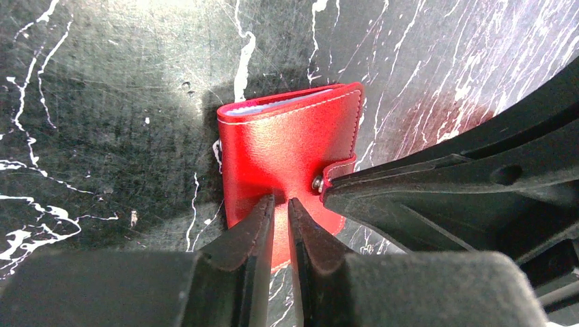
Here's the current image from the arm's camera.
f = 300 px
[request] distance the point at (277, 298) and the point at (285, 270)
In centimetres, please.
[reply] Around 3.2 cm.
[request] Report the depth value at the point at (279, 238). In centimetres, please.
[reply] Around 16.6 cm.
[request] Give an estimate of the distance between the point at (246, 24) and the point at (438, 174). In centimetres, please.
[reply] Around 9.6 cm.
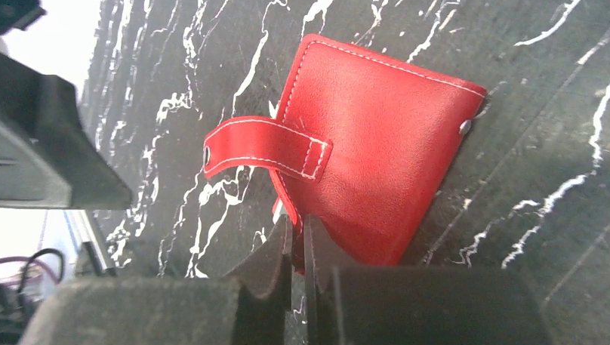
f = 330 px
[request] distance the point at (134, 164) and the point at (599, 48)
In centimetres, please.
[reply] Around 37.3 cm.
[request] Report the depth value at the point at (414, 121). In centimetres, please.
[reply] Around 13.2 cm.
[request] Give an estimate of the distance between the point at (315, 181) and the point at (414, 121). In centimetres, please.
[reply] Around 4.9 cm.
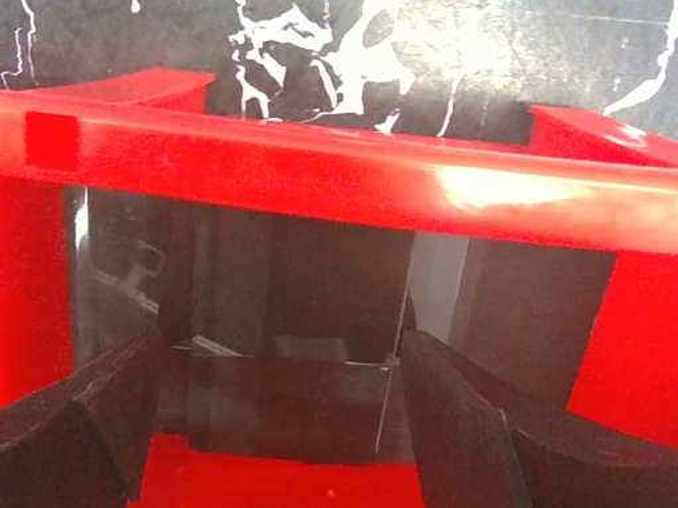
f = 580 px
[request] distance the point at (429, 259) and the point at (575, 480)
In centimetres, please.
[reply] Around 9.7 cm.
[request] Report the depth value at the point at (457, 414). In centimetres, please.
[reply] Around 10.4 cm.
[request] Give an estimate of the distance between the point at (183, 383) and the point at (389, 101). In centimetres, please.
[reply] Around 10.0 cm.
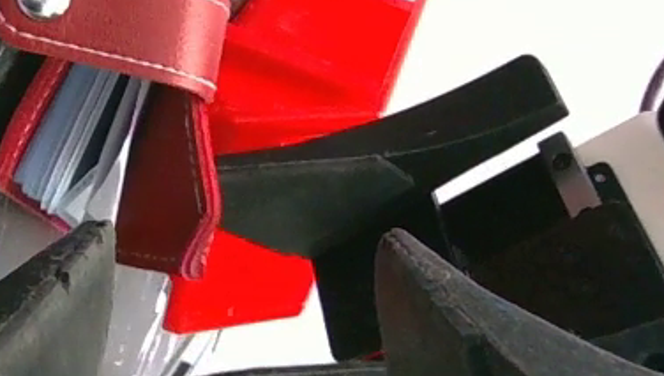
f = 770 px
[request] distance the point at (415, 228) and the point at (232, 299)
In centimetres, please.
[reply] Around 12.5 cm.
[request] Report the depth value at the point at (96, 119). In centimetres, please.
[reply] Around 17.2 cm.
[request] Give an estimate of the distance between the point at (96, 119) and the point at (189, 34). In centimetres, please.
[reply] Around 3.7 cm.
